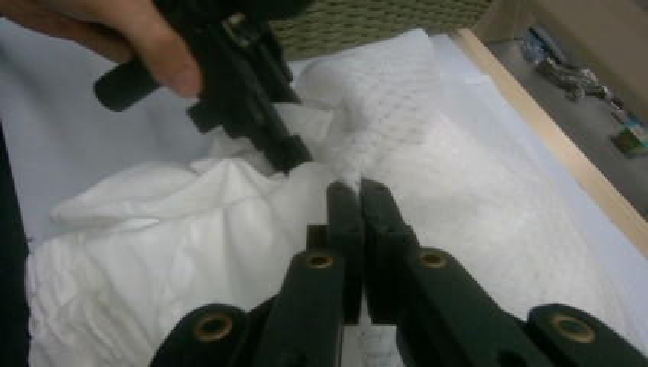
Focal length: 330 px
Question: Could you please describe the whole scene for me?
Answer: A black gripper reaches in from the bottom of the view and its jaws meet at some crumpled white fabric on a pale surface. At the upper left, a person's hand holds another black device whose tip also reaches the fabric. A woven green item is at the top, and a wooden edge runs along the right with some small items beyond it.

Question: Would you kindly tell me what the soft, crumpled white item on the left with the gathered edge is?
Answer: It is a piece of white fabric, possibly a garment.

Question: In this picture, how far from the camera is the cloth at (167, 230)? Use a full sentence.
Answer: In this image, the depth of the cloth at (167, 230) is roughly 180 mm.

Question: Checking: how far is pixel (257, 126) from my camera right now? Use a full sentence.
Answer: Along the camera's viewing axis, pixel (257, 126) is 184 mm out.

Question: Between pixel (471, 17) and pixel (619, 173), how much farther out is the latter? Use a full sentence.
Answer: Pixel (619, 173) sits deeper in the scene than pixel (471, 17), by 1158 mm.

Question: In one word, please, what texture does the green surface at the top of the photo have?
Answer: Woven

